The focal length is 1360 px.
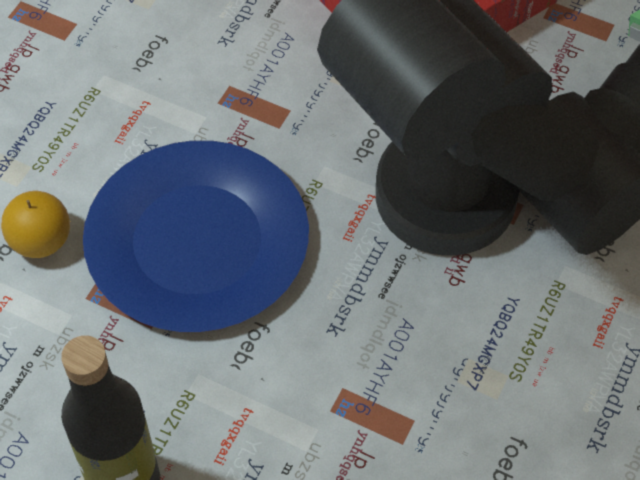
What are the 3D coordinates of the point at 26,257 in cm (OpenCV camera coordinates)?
(-26.8, 1.6, 124.2)

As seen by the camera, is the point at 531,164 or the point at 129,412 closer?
the point at 129,412

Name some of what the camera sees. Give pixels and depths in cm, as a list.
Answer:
- plate [195,236]: 124.9 cm

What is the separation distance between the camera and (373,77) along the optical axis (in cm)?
101.7

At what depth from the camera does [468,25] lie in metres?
1.086

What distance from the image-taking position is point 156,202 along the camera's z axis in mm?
1269

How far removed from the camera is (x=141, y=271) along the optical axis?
1.229 m

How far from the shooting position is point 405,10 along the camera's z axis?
101.9 centimetres

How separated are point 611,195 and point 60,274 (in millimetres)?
494

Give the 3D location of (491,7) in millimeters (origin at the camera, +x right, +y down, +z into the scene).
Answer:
(167, -226, 1323)

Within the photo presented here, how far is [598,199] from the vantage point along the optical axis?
116.6cm

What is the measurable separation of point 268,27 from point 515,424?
48.9 centimetres

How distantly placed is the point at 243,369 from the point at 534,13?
491 millimetres

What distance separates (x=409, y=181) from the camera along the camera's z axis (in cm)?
123.4

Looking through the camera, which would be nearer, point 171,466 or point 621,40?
point 171,466

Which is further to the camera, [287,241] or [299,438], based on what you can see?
[287,241]

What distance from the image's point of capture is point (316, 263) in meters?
1.239

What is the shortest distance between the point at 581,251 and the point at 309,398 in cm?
27.7
